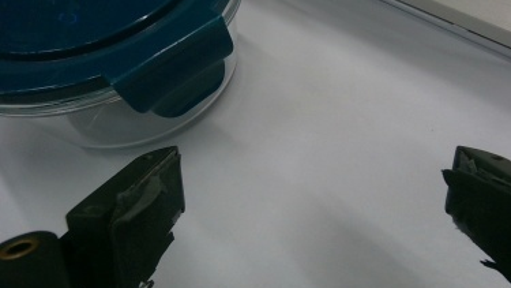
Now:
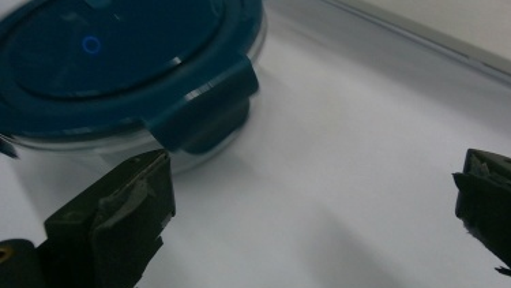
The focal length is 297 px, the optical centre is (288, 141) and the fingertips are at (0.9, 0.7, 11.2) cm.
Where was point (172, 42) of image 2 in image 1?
[142, 0]
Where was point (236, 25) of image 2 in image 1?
out of view
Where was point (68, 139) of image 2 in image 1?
[32, 99]
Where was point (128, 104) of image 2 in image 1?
[93, 61]
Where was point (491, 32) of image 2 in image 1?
out of view
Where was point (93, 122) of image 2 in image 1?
[57, 80]
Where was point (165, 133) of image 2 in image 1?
[132, 92]
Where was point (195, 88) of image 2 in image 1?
[164, 46]
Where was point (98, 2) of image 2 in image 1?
out of view
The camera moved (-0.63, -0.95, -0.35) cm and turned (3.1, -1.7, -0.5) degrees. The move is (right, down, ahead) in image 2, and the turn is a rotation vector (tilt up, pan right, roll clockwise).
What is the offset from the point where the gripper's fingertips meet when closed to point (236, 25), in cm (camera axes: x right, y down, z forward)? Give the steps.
Match in image 1: out of view, so can't triangulate
Estimated depth ≈ 14.3 cm
Right of the camera = (x − centre x) × depth / focal length = (236 − 288) × 14.3 / 297 = -2.5 cm
Down from the camera = (y − centre y) × depth / focal length = (25 − 141) × 14.3 / 297 = -5.6 cm
From the fingertips = (right, down, depth) − fingertips = (-2.5, -5.6, 14.3) − (0.9, 0.7, 11.2) = (-3.4, -6.3, 3.1) cm
Between the fingers? no
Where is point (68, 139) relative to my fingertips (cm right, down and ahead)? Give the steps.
Match in image 1: (32, 99)
Lens distortion: small
Without the rotation = (32, 99) rotated by (-3.1, 1.7, 0.5) degrees = (49, 114)
Disparity in y = 114 − 139 = -25 px
Pixels from centre = 114 − 141 = -27 px
Depth = (focal length × move down − pixels from centre × move ahead) / disparity = (297 × (-0.95) − (-27) × (-0.35)) / (-25) = (-282.15 − 9.45) / (-25) = -291.6 / (-25) = 11.7 cm
Right of the camera = (x − centre x) × depth / focal length = (68 − 288) × 11.7 / 297 = -8.7 cm
Down from the camera = (y − centre y) × depth / focal length = (139 − 141) × 11.7 / 297 = -0.1 cm
From the fingertips = (right, down, depth) − fingertips = (-8.7, -0.1, 11.7) − (0.9, 0.7, 11.2) = (-9.6, -0.8, 0.5) cm
Between the fingers? no
